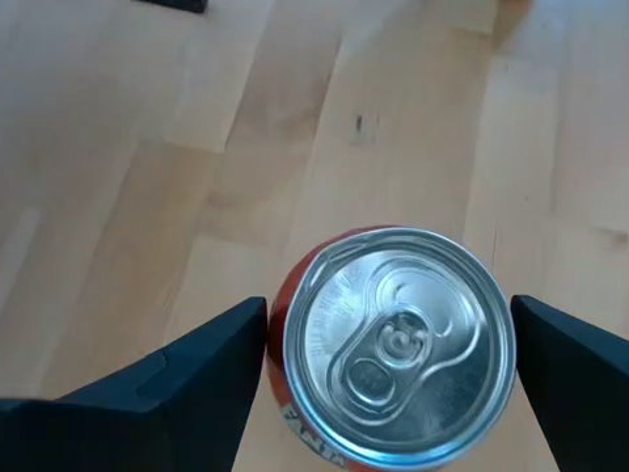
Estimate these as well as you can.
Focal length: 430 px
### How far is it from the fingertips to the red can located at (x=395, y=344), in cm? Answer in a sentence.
The gap between the jaw tips and the red can located at (x=395, y=344) is about 1.4 centimetres.

